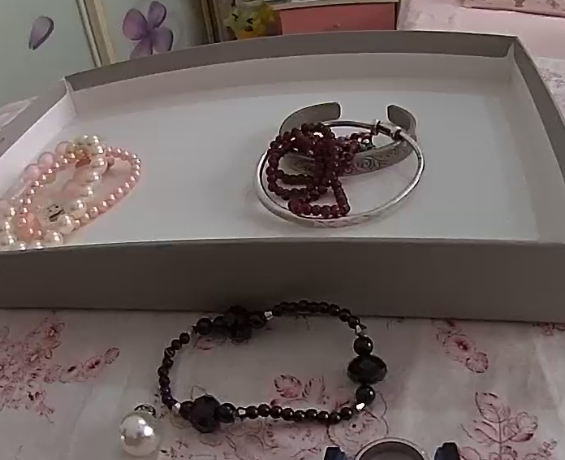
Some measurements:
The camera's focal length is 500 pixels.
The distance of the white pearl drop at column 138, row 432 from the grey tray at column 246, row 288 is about 5.5 centimeters.
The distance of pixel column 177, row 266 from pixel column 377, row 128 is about 12.2 centimeters.
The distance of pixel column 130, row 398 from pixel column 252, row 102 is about 20.4 centimeters.
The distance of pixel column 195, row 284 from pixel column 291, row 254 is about 3.7 centimeters.
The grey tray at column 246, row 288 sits 15.7 centimeters from the camera.
